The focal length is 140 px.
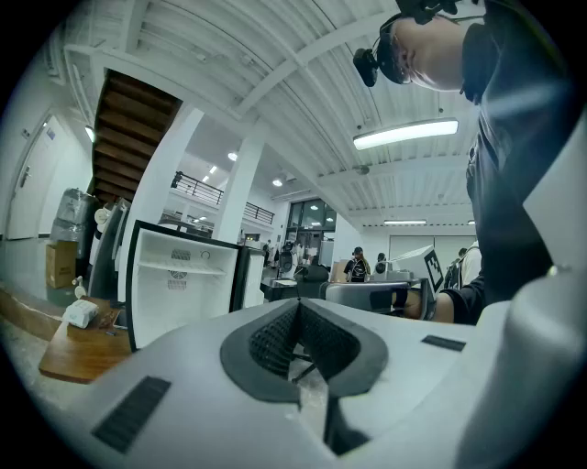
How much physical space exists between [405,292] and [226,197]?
1.60 metres

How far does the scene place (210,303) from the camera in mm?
623

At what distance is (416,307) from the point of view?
0.406 ft

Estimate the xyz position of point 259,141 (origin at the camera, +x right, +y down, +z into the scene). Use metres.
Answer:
(-0.498, -1.202, 1.621)

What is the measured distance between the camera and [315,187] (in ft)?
9.16

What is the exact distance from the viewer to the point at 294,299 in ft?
0.34

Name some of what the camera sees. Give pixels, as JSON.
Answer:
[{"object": "thin white shelf", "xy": [179, 268]}]

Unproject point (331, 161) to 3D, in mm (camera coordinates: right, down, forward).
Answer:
(637, -1277, 2328)

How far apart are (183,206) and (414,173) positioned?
7.10m

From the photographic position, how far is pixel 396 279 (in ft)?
0.54

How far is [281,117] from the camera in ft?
5.16

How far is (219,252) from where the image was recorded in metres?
0.64

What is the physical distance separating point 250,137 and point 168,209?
504.2cm

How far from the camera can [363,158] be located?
2046 millimetres

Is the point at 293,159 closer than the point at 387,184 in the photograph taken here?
Yes

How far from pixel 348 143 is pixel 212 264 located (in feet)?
7.29

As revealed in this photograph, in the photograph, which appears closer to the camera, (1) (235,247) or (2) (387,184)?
(1) (235,247)
